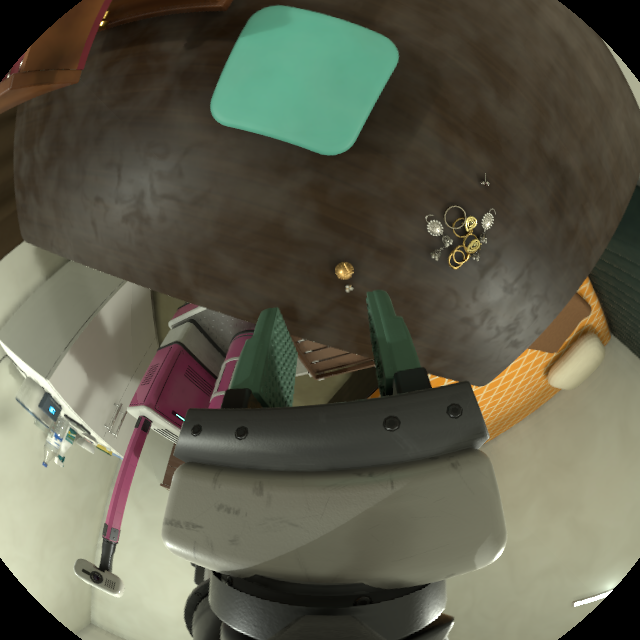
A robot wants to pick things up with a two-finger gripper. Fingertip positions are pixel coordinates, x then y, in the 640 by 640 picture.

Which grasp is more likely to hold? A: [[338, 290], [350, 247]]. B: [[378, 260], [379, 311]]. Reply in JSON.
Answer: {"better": "A", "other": "misses"}

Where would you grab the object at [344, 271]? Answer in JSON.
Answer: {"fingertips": [[336, 293], [353, 244]]}

